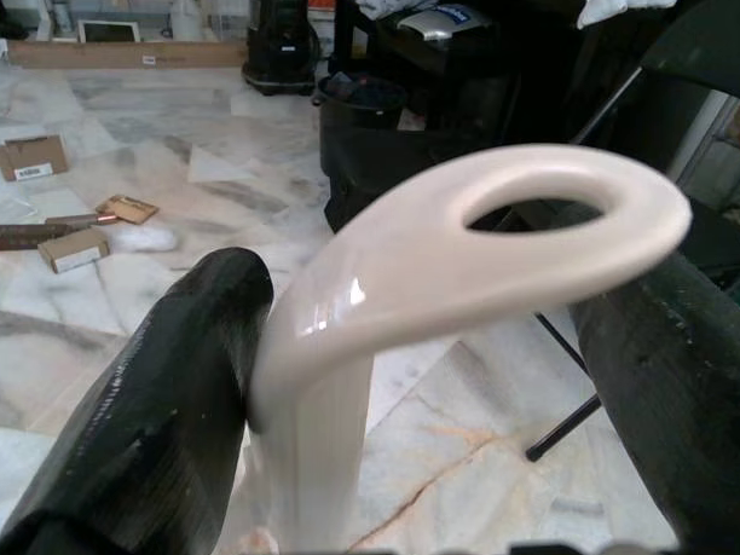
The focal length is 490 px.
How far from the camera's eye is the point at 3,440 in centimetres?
80.7

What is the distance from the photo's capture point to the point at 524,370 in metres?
1.081

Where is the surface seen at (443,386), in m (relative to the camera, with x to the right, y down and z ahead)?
(0.153, 0.228, 1.019)

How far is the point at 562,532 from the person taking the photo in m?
0.840

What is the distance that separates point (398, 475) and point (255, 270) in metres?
0.849

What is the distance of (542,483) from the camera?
2.956 ft

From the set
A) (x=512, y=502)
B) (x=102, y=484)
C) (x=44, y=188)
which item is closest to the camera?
(x=102, y=484)

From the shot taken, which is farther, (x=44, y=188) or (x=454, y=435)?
(x=44, y=188)

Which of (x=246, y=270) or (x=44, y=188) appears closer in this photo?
(x=246, y=270)

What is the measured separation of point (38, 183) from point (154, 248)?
488mm

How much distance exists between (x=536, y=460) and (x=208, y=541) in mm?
963

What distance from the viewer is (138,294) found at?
109.2cm

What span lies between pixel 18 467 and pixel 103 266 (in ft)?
1.649

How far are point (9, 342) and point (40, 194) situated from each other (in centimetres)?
58.0

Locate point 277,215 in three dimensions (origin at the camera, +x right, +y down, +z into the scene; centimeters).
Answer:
(-26.9, -18.0, 140.9)

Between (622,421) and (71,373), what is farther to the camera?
(71,373)

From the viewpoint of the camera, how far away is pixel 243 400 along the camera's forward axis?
7.6 cm

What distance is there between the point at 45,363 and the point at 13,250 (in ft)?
1.301

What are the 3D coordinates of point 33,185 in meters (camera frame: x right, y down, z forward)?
(-0.962, -0.262, 1.373)

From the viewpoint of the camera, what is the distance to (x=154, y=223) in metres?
1.311

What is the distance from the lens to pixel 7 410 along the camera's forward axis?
84.6 centimetres

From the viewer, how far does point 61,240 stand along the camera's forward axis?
1144 mm

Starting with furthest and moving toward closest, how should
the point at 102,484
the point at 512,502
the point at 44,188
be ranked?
the point at 44,188 → the point at 512,502 → the point at 102,484
